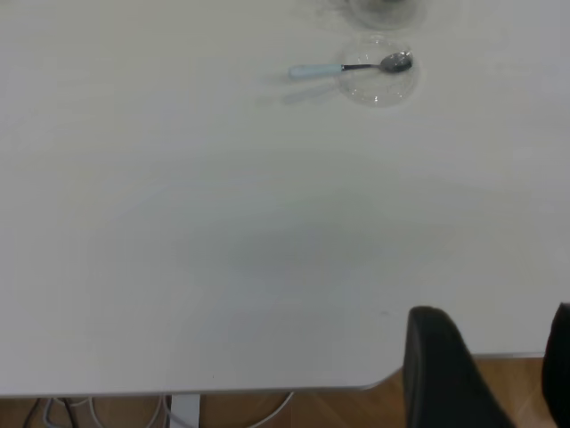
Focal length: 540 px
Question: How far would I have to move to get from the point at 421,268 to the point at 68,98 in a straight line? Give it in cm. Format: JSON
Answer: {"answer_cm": 39.1}

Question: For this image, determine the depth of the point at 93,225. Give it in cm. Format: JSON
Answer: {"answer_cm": 50.5}

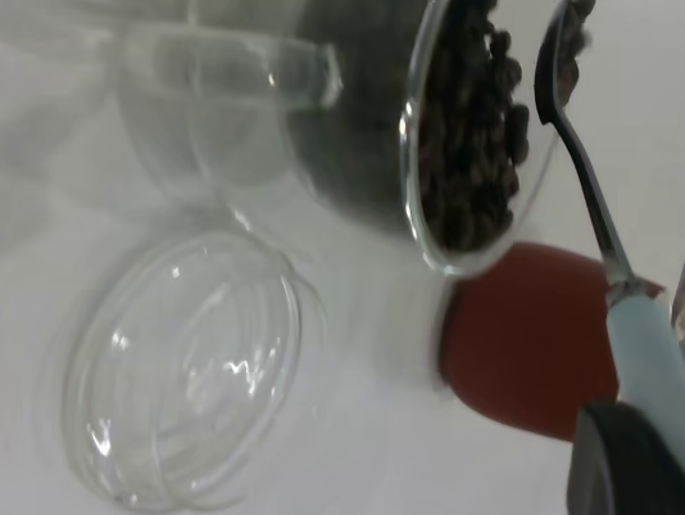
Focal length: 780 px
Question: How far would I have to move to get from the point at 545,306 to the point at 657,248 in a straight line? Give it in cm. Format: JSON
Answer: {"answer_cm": 45.5}

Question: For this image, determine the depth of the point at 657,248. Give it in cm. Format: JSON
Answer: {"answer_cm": 75.9}

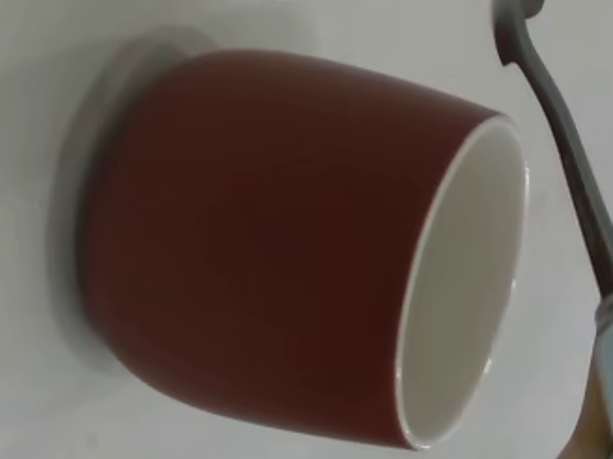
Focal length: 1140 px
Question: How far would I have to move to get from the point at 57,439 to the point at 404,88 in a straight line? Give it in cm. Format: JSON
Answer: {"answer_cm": 12.5}

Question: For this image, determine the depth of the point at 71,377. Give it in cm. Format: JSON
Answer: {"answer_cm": 29.2}

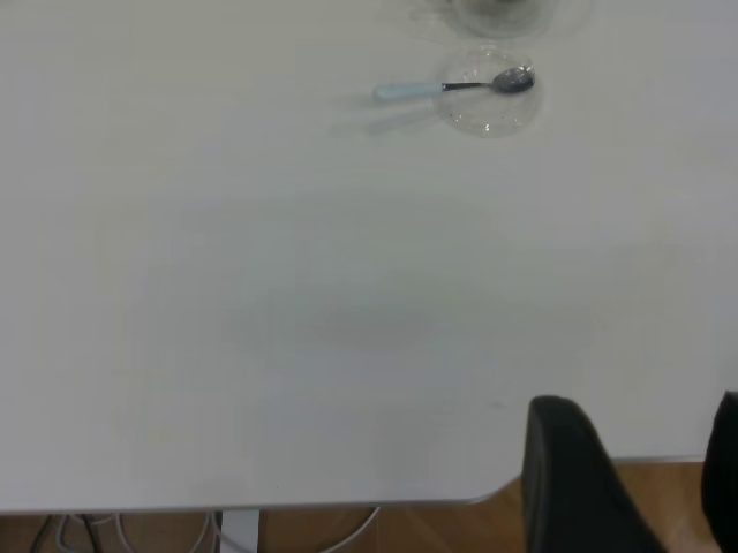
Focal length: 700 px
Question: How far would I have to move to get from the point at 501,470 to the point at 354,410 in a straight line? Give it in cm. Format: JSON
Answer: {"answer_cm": 10.2}

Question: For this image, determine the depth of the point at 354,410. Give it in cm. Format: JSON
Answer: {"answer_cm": 47.0}

